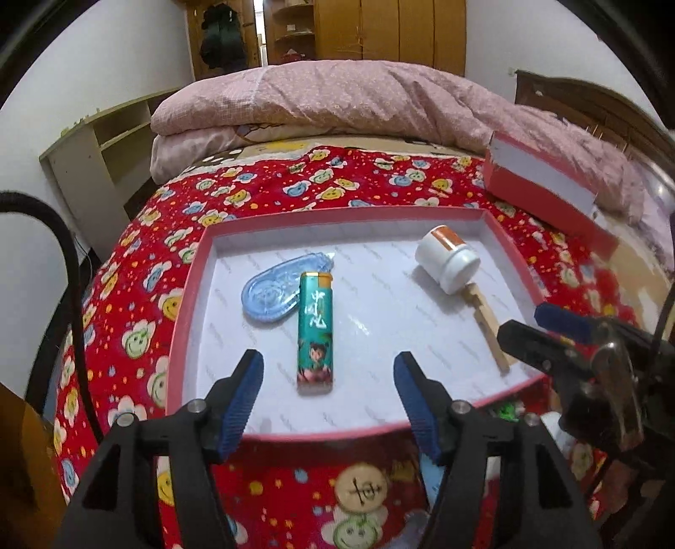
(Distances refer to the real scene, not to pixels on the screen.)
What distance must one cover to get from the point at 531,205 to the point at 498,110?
442mm

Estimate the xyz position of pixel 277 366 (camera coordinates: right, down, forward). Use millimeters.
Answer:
(-33, 52, 167)

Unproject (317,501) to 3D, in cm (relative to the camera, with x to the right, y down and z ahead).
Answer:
(-0.6, 12.7, 11.7)

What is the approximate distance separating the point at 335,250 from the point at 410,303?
8.2cm

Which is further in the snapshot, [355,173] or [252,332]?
[355,173]

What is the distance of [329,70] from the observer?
0.514 m

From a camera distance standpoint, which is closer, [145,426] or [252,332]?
[145,426]

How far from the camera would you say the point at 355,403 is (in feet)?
0.499

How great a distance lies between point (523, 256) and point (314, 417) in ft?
0.913

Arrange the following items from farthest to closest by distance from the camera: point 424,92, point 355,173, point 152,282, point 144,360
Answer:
point 424,92 > point 355,173 > point 152,282 > point 144,360

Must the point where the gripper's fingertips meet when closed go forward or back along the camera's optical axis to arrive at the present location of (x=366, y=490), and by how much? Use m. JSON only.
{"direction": "back", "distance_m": 0.018}

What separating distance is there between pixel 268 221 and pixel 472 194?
0.308 meters

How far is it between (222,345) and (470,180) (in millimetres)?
433

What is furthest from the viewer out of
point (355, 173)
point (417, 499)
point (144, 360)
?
point (355, 173)

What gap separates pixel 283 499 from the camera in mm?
117

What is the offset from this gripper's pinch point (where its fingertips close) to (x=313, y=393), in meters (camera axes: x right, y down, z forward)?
(-0.008, 0.032, 0.026)

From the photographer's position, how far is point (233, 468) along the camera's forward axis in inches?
5.02

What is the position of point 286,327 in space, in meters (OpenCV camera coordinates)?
(-0.029, 0.028, 0.185)

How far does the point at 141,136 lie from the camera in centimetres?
115.2

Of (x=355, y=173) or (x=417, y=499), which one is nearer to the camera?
(x=417, y=499)

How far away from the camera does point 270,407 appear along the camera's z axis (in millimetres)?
151

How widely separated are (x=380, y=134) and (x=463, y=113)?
0.789ft

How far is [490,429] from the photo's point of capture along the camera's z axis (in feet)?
0.198

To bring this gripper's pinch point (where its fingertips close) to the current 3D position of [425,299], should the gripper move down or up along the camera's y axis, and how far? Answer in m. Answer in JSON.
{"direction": "up", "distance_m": 0.027}

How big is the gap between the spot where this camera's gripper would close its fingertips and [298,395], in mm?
46

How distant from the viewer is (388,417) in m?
0.146

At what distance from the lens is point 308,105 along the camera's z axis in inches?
19.49
